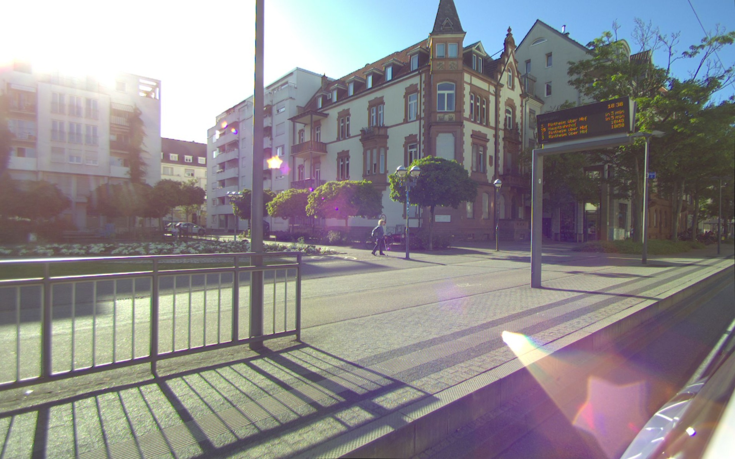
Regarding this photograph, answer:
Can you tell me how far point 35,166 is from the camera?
1541 inches

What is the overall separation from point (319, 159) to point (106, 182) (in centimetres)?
2183

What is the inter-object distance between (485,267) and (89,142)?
152 feet

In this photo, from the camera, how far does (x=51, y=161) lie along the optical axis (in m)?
39.8

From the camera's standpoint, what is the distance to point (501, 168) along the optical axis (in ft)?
110

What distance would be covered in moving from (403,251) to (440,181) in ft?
13.8

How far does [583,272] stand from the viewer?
405 inches

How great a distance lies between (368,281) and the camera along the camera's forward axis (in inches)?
367

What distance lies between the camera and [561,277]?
911 cm

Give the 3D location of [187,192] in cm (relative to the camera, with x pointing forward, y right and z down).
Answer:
(3059, -1411, -252)

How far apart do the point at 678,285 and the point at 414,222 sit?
23817 mm

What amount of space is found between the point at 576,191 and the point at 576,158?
2776 millimetres

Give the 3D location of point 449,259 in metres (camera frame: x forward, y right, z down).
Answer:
(16.13, 3.71, 1.38)

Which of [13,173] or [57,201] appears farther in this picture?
[13,173]

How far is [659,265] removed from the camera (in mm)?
12141

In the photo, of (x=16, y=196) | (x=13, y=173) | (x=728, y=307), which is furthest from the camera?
(x=13, y=173)

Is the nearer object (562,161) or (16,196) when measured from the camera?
(16,196)

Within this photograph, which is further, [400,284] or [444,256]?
[444,256]

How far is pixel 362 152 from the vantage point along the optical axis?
1426 inches

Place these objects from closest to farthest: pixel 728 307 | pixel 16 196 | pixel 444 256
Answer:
pixel 728 307 → pixel 444 256 → pixel 16 196

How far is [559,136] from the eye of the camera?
760cm

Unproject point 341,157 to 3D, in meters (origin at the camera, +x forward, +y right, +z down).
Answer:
(39.30, -2.22, -6.74)

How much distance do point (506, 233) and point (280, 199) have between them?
19.5 meters
